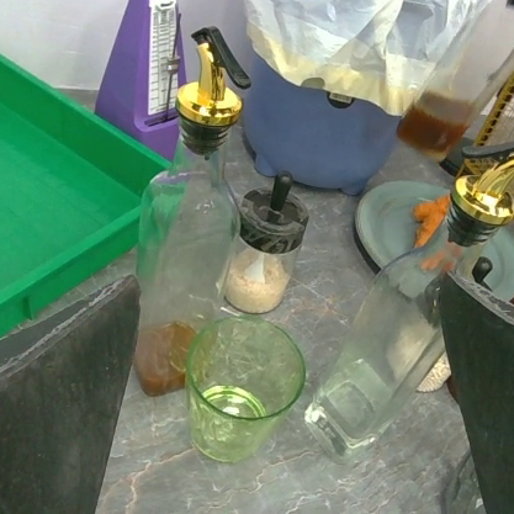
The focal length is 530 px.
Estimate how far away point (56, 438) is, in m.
0.095
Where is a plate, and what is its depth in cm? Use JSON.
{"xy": [385, 223], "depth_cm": 65.4}
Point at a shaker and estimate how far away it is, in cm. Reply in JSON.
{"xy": [275, 217], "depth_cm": 45.8}
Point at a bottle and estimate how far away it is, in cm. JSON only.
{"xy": [189, 208], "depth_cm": 31.5}
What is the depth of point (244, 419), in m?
0.335
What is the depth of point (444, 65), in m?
0.528
